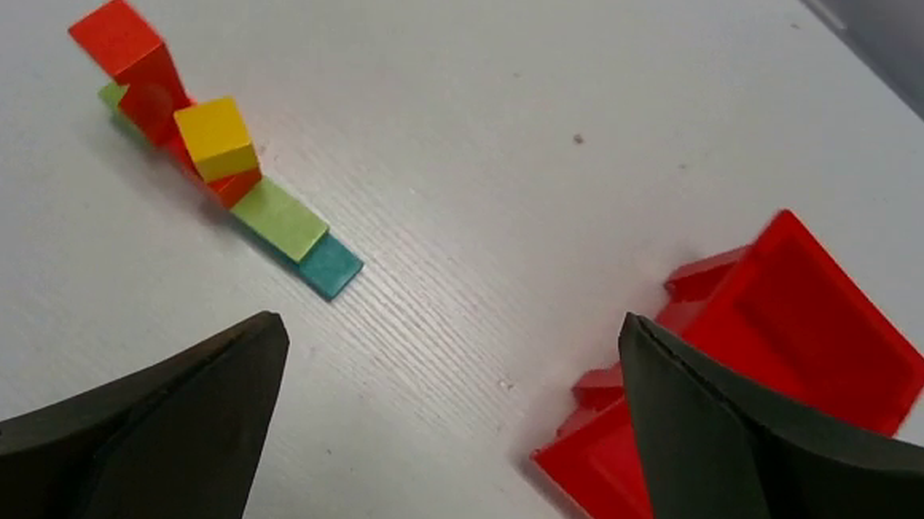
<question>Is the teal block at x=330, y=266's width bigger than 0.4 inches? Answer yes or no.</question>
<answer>Yes</answer>
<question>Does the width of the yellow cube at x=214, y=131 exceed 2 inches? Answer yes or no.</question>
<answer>No</answer>
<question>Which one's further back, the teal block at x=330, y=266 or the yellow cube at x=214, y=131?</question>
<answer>teal block</answer>
